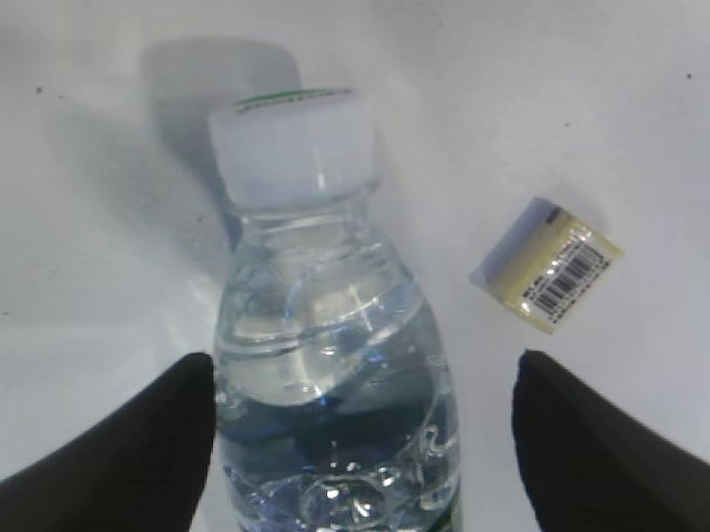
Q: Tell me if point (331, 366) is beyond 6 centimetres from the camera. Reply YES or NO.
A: YES.
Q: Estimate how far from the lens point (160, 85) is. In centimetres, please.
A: ~12.9 centimetres.
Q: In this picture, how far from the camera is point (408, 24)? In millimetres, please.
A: ~131 millimetres.
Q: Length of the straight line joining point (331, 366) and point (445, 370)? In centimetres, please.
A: ~7.0 centimetres.
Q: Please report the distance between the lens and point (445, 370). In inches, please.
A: ~6.9 inches.
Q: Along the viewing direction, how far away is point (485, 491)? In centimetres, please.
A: ~20.1 centimetres.
